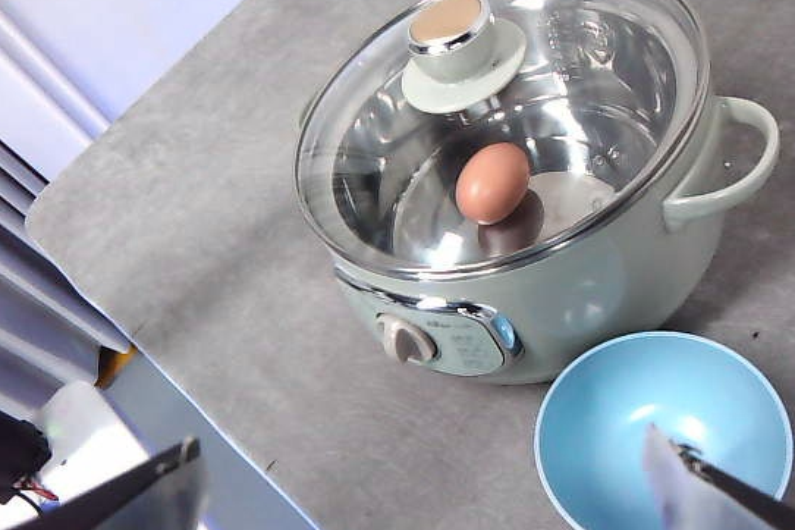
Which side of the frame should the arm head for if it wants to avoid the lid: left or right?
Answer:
Left
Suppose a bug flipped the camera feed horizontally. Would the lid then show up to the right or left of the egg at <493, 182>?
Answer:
Left
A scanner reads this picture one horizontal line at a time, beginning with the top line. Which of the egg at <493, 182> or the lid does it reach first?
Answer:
The lid
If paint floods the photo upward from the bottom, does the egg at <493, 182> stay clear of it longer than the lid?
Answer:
No
